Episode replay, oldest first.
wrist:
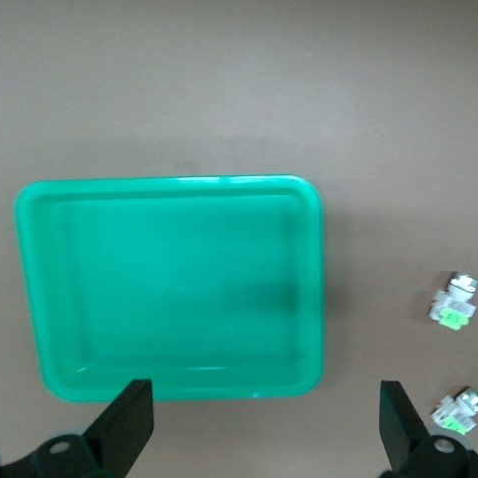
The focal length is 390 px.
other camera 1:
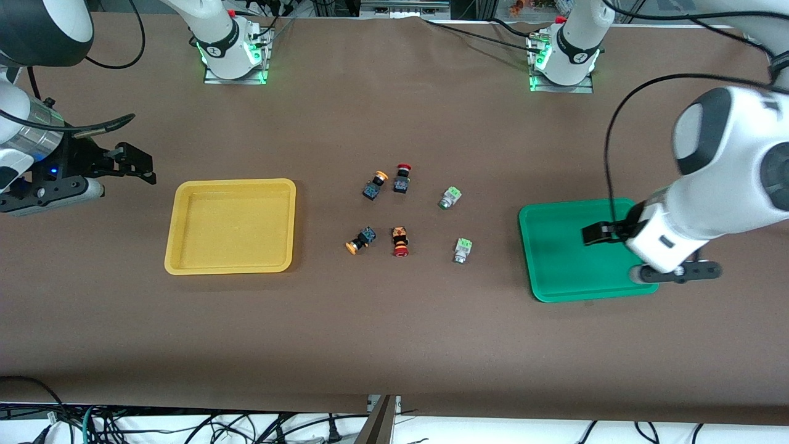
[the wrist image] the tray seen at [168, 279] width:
0.335m
